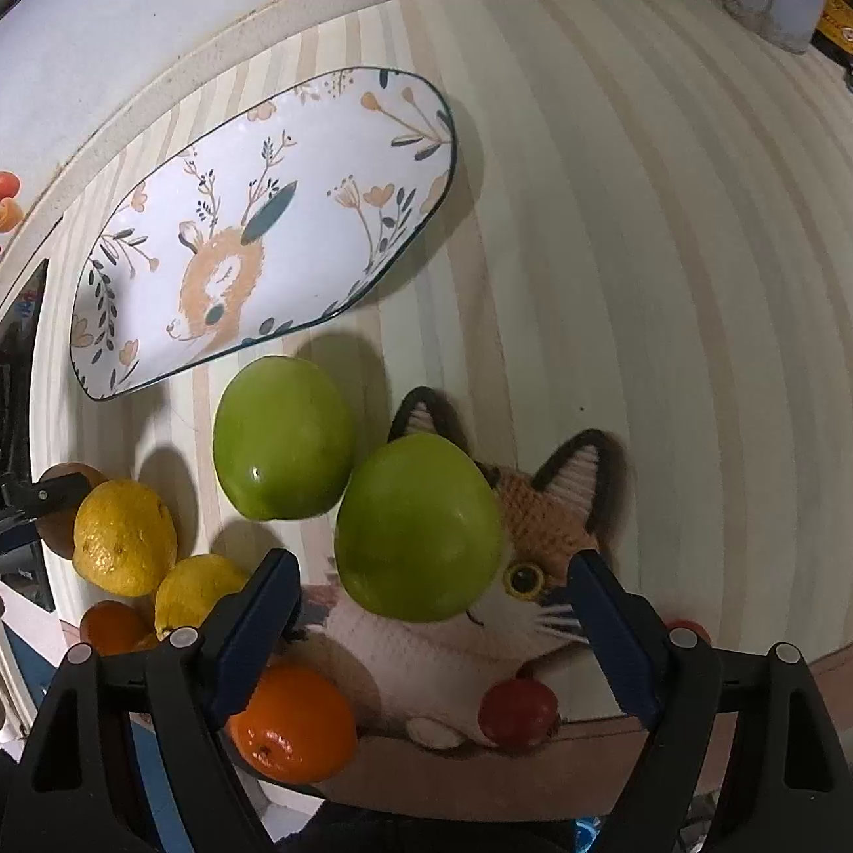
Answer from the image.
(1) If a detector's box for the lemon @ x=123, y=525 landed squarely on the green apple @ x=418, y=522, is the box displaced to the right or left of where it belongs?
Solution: right
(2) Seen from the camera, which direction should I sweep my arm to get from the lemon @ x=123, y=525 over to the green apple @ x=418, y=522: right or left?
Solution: right
